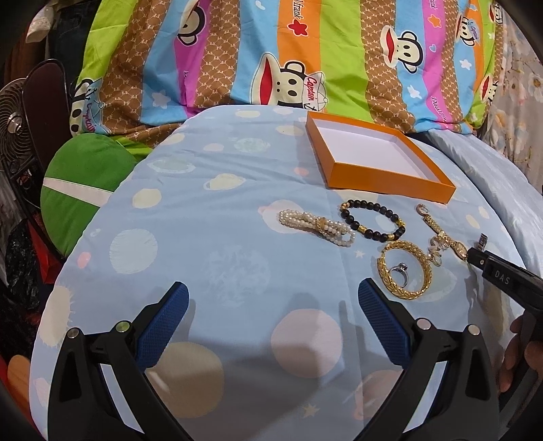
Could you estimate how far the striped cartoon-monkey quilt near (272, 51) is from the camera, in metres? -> 0.422
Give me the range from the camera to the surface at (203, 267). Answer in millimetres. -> 147
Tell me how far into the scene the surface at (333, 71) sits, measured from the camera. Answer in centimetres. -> 46.7
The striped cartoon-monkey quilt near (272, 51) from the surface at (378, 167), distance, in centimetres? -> 42.8
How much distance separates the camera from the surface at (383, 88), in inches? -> 18.8
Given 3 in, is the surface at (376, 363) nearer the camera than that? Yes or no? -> no
